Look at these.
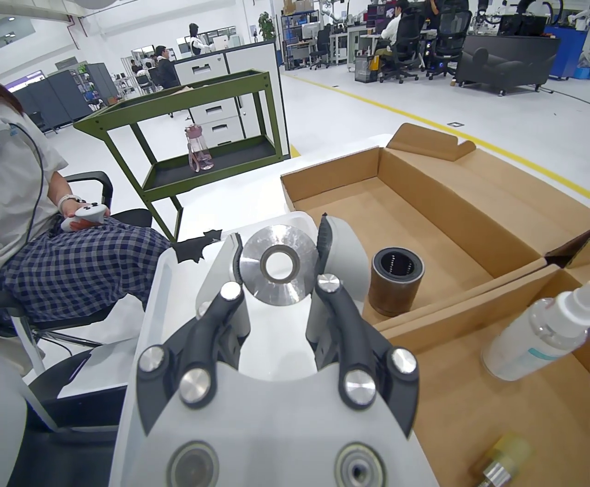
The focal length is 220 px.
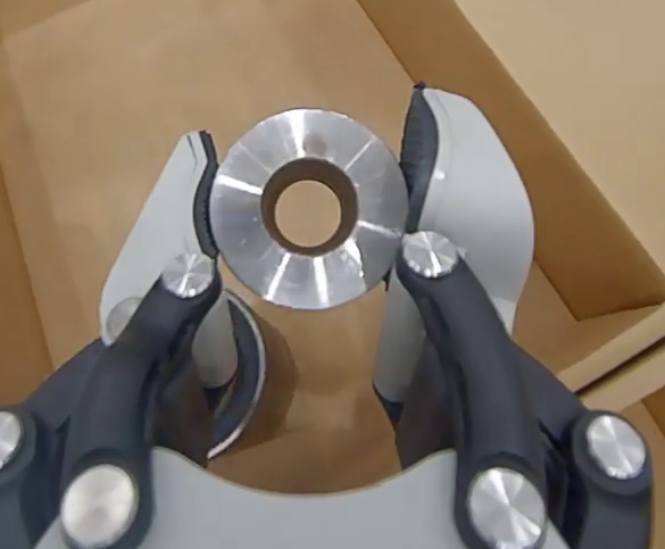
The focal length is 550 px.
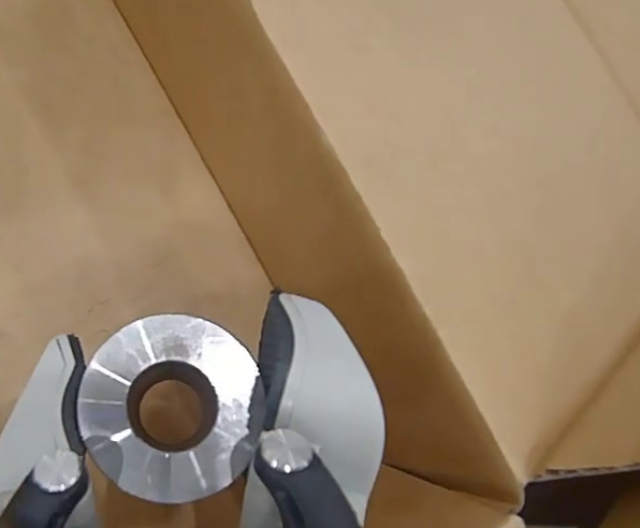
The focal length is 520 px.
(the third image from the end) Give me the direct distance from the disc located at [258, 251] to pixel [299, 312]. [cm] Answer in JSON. {"answer_cm": 20.0}
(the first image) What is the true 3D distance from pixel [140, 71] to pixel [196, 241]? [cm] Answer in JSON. {"answer_cm": 571.1}
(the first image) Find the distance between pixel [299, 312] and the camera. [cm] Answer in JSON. {"answer_cm": 28.8}
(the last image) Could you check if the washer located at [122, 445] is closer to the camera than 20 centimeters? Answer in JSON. {"answer": true}
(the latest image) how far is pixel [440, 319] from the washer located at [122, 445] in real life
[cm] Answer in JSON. {"answer_cm": 7.5}
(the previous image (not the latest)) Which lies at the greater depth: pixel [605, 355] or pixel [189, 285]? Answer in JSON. {"answer": "pixel [605, 355]"}
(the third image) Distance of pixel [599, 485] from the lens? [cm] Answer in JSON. {"answer_cm": 11.9}
